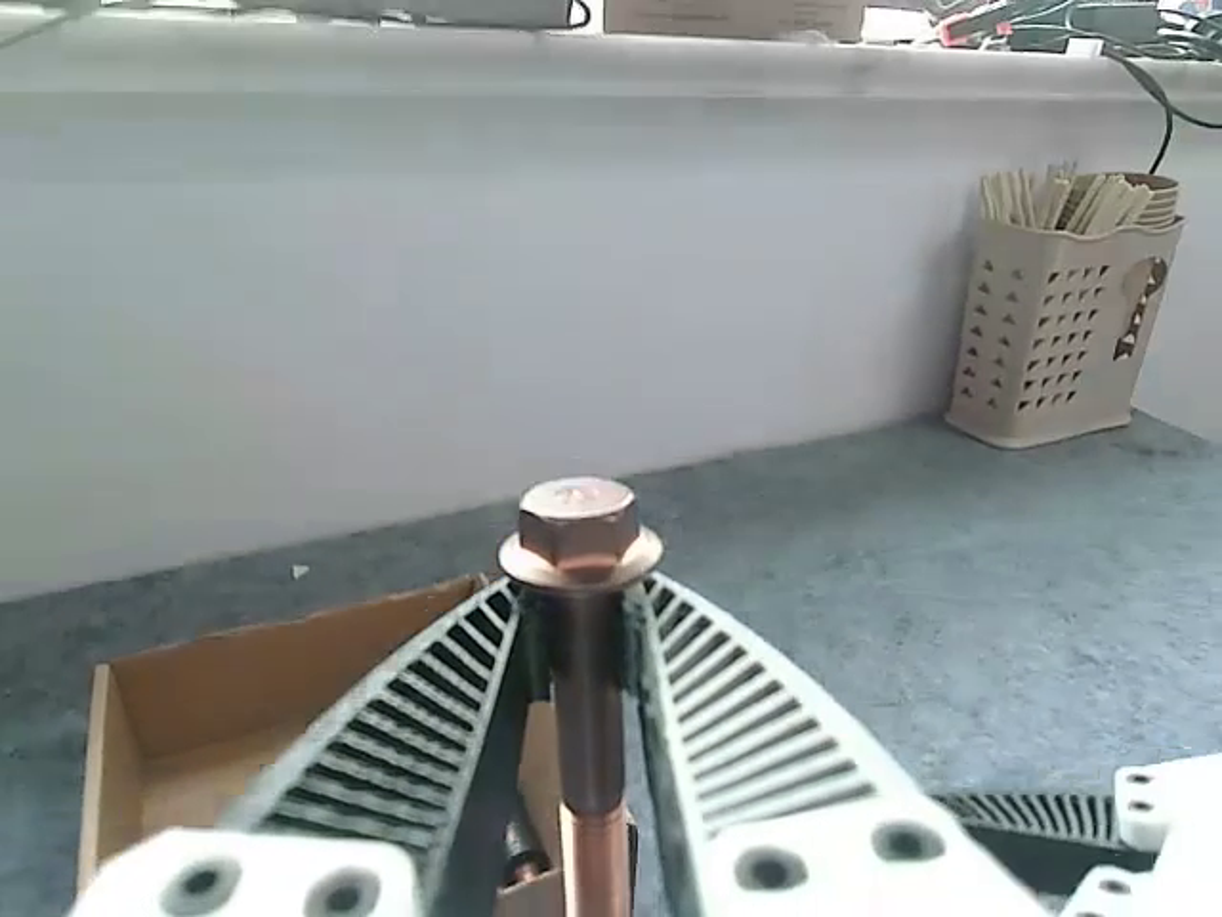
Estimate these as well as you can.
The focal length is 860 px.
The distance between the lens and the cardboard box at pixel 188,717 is thirty-five centimetres.
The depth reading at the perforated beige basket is fifty-nine centimetres.
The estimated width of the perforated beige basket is fourteen centimetres.
